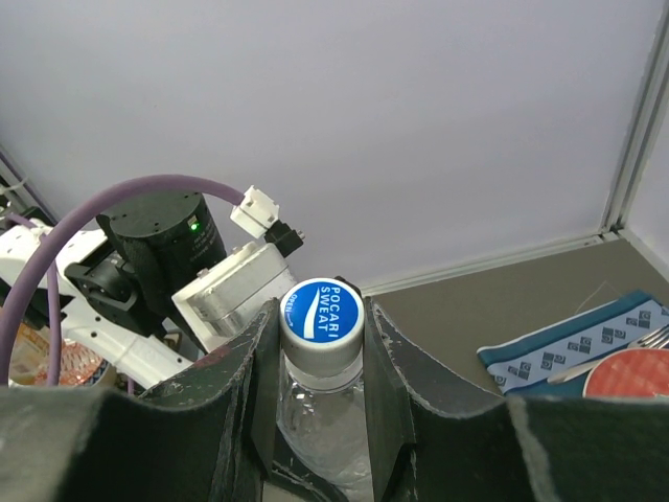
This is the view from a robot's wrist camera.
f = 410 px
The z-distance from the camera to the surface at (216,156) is 0.65 meters.
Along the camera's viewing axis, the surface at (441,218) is 0.78 meters out.
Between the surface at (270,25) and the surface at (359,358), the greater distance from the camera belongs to the surface at (270,25).
